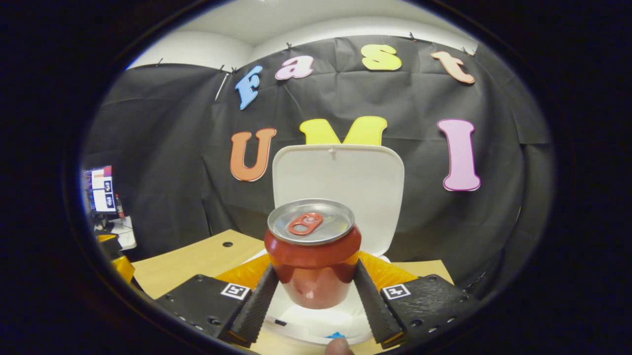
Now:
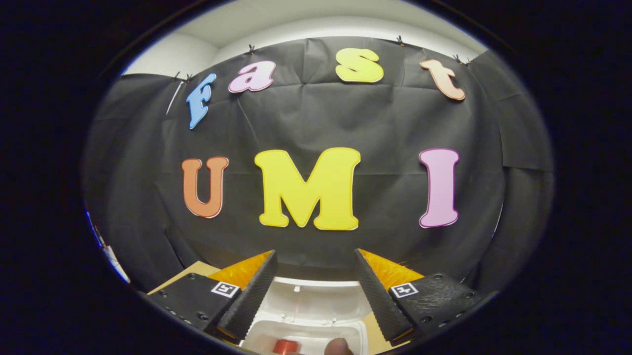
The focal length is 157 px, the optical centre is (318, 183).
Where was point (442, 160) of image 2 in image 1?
[458, 129]
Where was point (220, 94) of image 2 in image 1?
[268, 82]
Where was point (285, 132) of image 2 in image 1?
[325, 106]
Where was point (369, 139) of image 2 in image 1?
[393, 111]
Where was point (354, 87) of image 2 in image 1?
[378, 74]
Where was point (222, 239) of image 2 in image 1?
[260, 201]
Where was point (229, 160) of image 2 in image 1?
[277, 130]
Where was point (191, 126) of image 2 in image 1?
[242, 107]
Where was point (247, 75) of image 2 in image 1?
[290, 66]
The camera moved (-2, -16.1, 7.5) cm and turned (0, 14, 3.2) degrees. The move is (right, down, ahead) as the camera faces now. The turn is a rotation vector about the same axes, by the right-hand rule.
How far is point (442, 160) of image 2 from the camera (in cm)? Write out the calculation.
Same point in image 1: (458, 129)
Lens distortion: too large to triangulate
Depth by eye ~ 39.6 cm
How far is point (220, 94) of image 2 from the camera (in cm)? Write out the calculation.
Same point in image 1: (268, 82)
Lens distortion: too large to triangulate
Depth by eye ~ 52.5 cm
